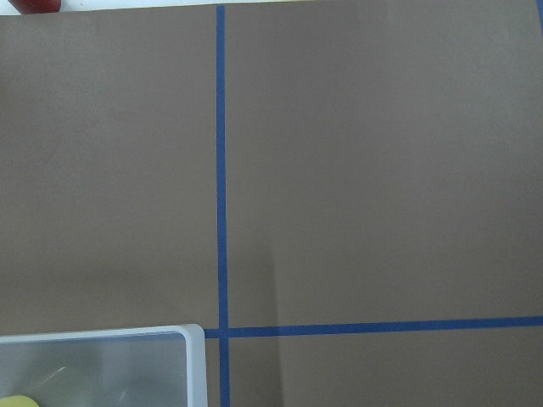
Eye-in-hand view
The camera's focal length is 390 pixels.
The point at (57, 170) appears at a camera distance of 0.464 meters.
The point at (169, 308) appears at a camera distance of 0.431 meters.
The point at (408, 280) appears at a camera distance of 0.433 meters.
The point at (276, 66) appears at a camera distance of 0.486 meters.
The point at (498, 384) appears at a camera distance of 0.410 meters.
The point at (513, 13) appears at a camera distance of 0.495 meters.
